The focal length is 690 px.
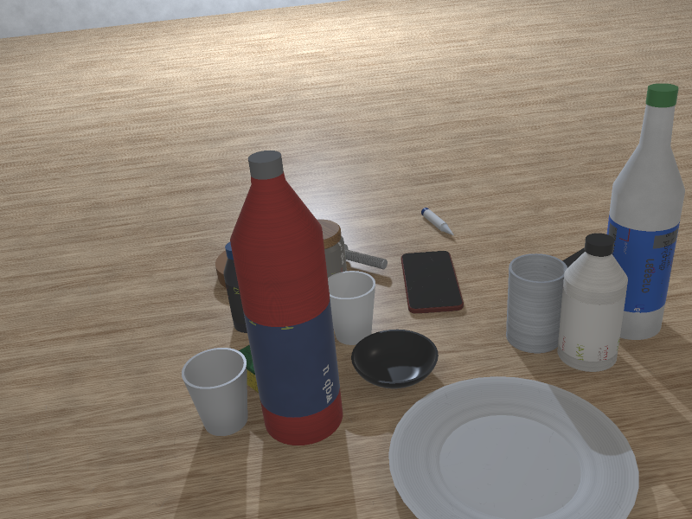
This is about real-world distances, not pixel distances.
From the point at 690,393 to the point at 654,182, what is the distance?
23.3 centimetres

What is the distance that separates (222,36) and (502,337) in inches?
82.94

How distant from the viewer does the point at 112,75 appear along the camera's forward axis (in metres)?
2.23

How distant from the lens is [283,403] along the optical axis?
2.320ft

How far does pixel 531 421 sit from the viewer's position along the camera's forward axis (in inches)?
28.78

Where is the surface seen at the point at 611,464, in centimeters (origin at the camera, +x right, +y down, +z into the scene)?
(25.5, 19.7, 66.3)

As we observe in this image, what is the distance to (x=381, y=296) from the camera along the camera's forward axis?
3.191 feet

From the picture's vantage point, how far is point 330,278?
34.66 inches

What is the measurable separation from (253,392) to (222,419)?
8.0 centimetres

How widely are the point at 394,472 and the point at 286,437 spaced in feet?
0.42

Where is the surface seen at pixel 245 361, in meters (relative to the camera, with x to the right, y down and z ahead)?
(-0.109, 0.110, 0.745)

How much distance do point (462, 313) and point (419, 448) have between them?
26.1cm

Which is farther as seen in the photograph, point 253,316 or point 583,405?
point 583,405

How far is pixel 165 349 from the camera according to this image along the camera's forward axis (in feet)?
2.97

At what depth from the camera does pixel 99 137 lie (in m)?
1.69

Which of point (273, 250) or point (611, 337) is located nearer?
point (273, 250)

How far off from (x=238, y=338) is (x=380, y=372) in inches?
8.14

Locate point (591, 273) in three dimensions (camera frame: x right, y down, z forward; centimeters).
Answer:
(26.6, 1.5, 74.8)

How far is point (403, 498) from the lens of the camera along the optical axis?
64.3 centimetres

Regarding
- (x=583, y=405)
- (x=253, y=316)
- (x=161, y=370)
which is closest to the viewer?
(x=253, y=316)

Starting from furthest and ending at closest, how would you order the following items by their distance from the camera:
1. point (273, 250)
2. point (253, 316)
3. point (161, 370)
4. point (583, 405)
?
point (161, 370), point (583, 405), point (253, 316), point (273, 250)

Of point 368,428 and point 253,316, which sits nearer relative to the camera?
point 253,316

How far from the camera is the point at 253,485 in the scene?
0.69 m
